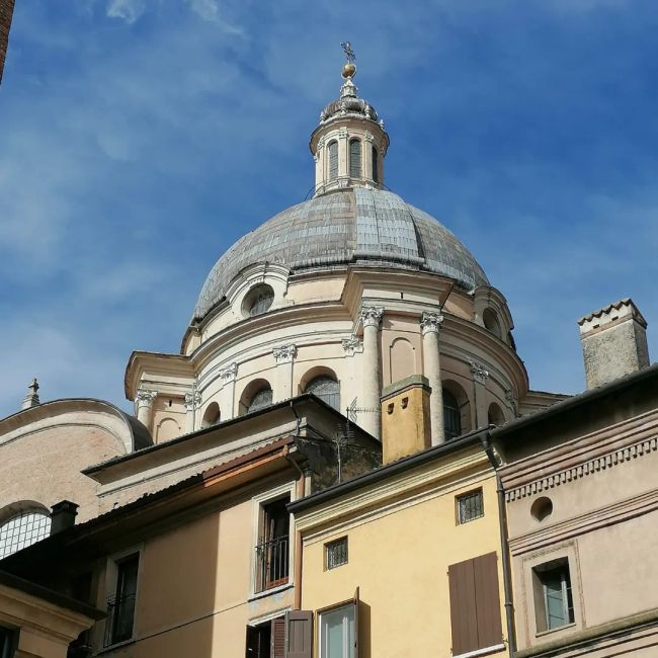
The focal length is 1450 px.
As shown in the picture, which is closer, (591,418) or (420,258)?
(591,418)

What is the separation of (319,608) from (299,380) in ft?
64.4

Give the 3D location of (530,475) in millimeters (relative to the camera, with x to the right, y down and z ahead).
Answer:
(3053, 2211, 21891)

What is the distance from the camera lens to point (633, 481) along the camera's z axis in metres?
20.7

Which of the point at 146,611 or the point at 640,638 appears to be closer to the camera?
the point at 640,638

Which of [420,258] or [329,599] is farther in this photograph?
[420,258]

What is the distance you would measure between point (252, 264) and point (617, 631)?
27917 millimetres

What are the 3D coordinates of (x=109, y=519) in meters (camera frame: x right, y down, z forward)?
(-4.18, 3.64, 27.61)

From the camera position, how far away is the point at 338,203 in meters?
49.0

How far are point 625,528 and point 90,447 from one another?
2056 cm

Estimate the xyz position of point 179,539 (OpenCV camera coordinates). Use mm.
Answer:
(-2758, 3881, 26750)

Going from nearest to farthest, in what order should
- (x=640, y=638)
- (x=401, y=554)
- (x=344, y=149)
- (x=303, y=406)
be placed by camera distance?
(x=640, y=638) → (x=401, y=554) → (x=303, y=406) → (x=344, y=149)

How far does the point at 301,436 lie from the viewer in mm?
26766

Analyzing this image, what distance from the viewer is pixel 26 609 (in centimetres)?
2300

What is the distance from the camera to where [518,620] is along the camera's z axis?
20.8m

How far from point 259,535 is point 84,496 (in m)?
11.5

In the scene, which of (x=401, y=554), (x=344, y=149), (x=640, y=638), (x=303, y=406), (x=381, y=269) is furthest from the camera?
(x=344, y=149)

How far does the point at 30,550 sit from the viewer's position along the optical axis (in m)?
29.0

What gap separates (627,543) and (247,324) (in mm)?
25167

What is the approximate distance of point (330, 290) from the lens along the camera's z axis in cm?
4478

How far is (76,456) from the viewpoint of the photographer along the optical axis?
38344mm

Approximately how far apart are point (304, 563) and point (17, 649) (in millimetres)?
4917

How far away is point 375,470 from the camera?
23984mm
